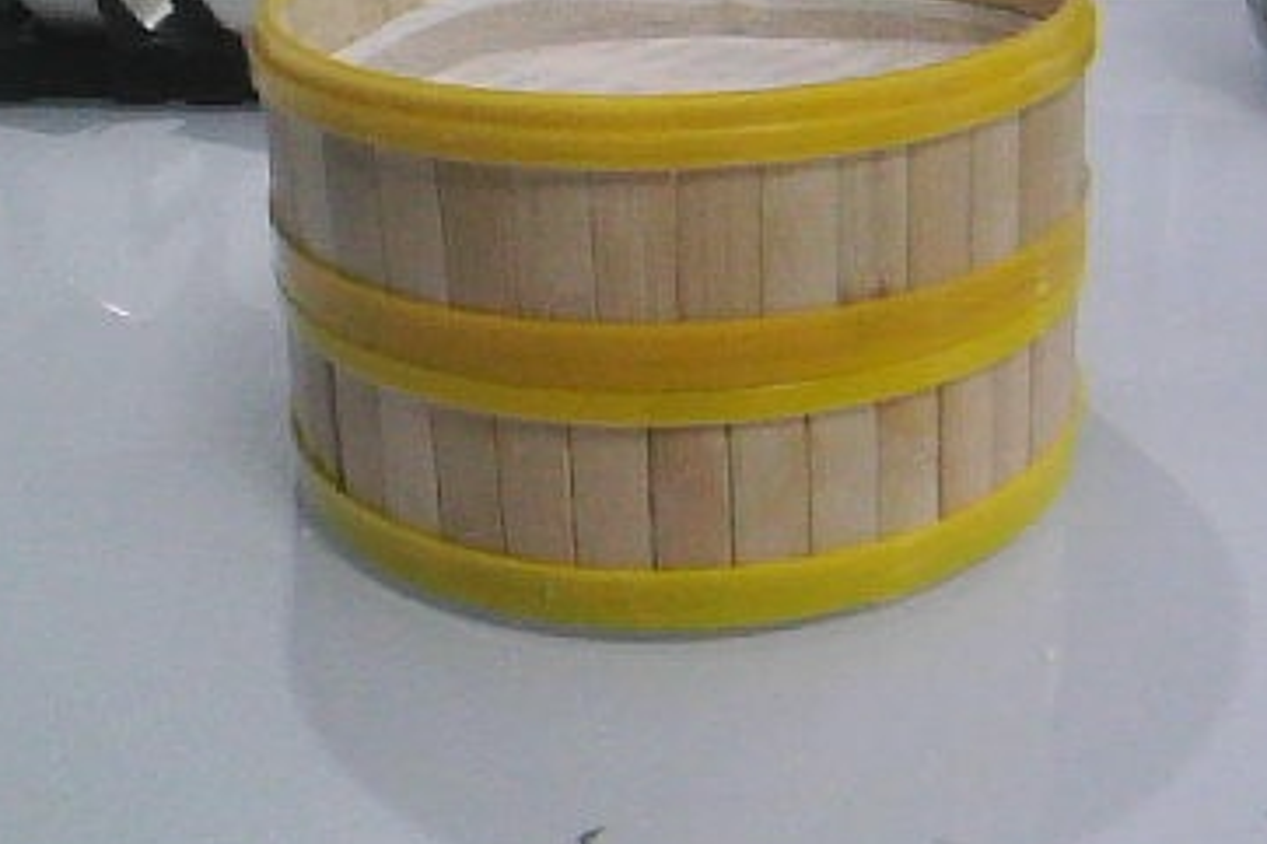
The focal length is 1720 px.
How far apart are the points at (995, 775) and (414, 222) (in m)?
0.172
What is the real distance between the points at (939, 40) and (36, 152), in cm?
42.6
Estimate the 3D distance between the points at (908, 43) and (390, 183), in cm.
20.4
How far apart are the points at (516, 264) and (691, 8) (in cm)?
20.8
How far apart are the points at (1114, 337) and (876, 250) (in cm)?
19.3
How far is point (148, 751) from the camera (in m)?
0.369
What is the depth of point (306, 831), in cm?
34.6
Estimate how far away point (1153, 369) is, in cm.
53.2
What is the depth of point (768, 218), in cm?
36.9
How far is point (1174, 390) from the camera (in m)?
0.520
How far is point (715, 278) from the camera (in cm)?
37.1
